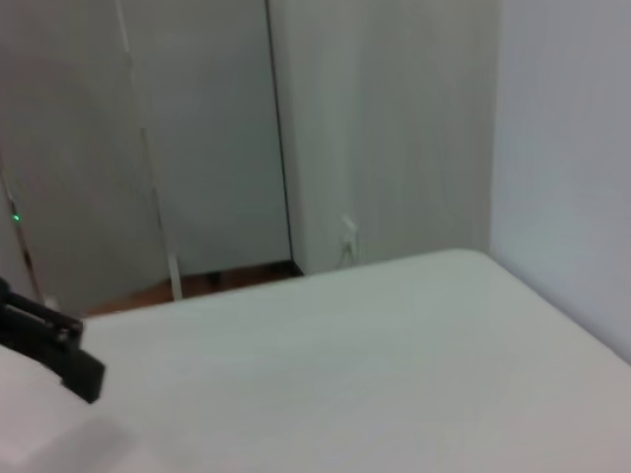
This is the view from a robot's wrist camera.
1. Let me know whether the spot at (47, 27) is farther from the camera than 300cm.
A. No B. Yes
A. No
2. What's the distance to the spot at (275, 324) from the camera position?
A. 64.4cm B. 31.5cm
A. 64.4cm
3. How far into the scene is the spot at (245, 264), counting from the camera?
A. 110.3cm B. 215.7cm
B. 215.7cm
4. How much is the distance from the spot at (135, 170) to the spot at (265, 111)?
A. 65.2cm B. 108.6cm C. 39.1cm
C. 39.1cm
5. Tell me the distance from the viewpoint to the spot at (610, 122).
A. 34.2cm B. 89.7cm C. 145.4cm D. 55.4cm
D. 55.4cm
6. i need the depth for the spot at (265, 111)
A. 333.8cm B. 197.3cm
B. 197.3cm
